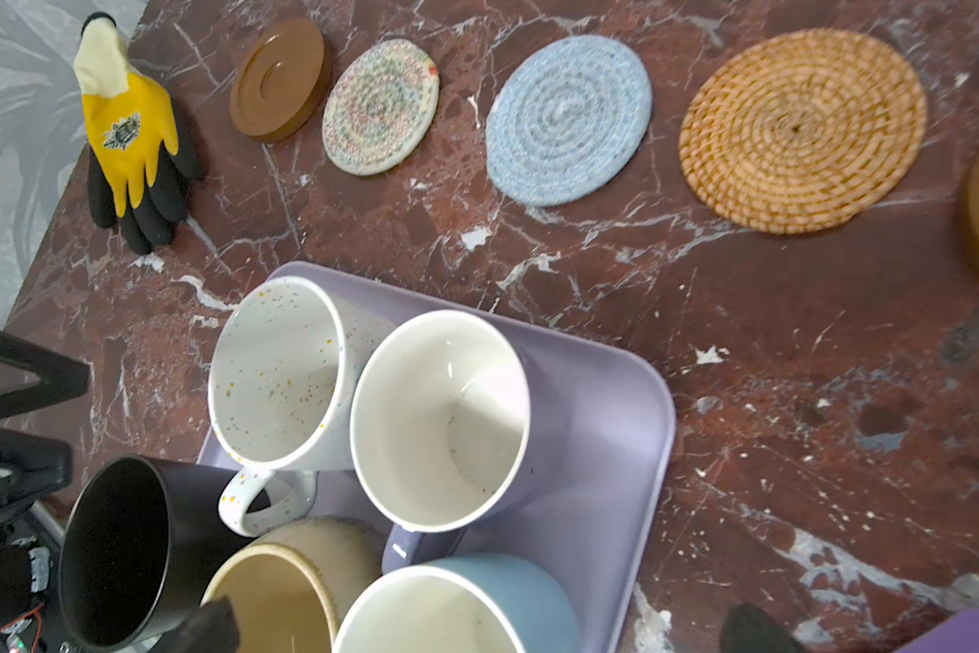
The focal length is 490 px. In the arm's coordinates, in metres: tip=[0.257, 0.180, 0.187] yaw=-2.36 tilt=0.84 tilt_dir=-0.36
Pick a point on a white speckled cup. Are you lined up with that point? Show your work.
White speckled cup: at (298, 342)
Going straight down, the gripper lands at: (614, 543)
Gap right in the picture ≈ -0.169 m
Gap up in the picture ≈ 0.105 m
Picture right, in the arm's axes = (cos(yaw), sin(yaw)) = (cos(-2.36), sin(-2.36)) = (-0.710, -0.704)
Picture up, in the arm's axes = (-sin(yaw), cos(yaw)) = (0.704, -0.710)
Move = gap right × picture right + gap up × picture up = -0.169 × (-0.710, -0.704) + 0.105 × (0.704, -0.710) = (0.194, 0.044) m
Target = tip + move = (0.257, 0.180) + (0.194, 0.044) = (0.451, 0.224) m
Length of the move = √(0.194² + 0.044²) = 0.199 m
Lined up (within 0.02 m)? 0.199 ≥ 0.02, so no
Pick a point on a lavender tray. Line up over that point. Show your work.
Lavender tray: at (579, 530)
Going straight down, the gripper lands at: (614, 543)
Gap right in the picture ≈ -0.018 m
Gap up in the picture ≈ 0.005 m
Picture right, in the arm's axes = (cos(yaw), sin(yaw)) = (cos(-2.36), sin(-2.36)) = (-0.710, -0.704)
Picture up, in the arm's axes = (-sin(yaw), cos(yaw)) = (0.704, -0.710)
Move = gap right × picture right + gap up × picture up = -0.018 × (-0.710, -0.704) + 0.005 × (0.704, -0.710) = (0.016, 0.009) m
Target = tip + move = (0.257, 0.180) + (0.016, 0.009) = (0.273, 0.189) m
Length of the move = √(0.016² + 0.009²) = 0.018 m
Already lined up (within 0.02 m)? 0.018 < 0.02, so yes
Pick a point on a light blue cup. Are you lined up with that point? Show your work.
Light blue cup: at (457, 644)
Going straight down, the gripper lands at: (614, 543)
Gap right in the picture ≈ -0.075 m
Gap up in the picture ≈ -0.045 m
Picture right, in the arm's axes = (cos(yaw), sin(yaw)) = (cos(-2.36), sin(-2.36)) = (-0.710, -0.704)
Picture up, in the arm's axes = (-sin(yaw), cos(yaw)) = (0.704, -0.710)
Move = gap right × picture right + gap up × picture up = -0.075 × (-0.710, -0.704) + (-0.045) × (0.704, -0.710) = (0.022, 0.085) m
Target = tip + move = (0.257, 0.180) + (0.022, 0.085) = (0.279, 0.265) m
Length of the move = √(0.022² + 0.085²) = 0.088 m
Lined up (within 0.02 m)? 0.088 ≥ 0.02, so no
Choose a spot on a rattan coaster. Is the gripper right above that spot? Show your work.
Rattan coaster: at (801, 136)
Going straight down, the gripper lands at: (614, 543)
Gap right in the picture ≈ 0.110 m
Gap up in the picture ≈ 0.186 m
Picture right, in the arm's axes = (cos(yaw), sin(yaw)) = (cos(-2.36), sin(-2.36)) = (-0.710, -0.704)
Picture up, in the arm's axes = (-sin(yaw), cos(yaw)) = (0.704, -0.710)
Move = gap right × picture right + gap up × picture up = 0.110 × (-0.710, -0.704) + 0.186 × (0.704, -0.710) = (0.053, -0.209) m
Target = tip + move = (0.257, 0.180) + (0.053, -0.209) = (0.310, -0.029) m
Length of the move = √(0.053² + (-0.209)²) = 0.216 m
Lined up (within 0.02 m)? 0.216 ≥ 0.02, so no
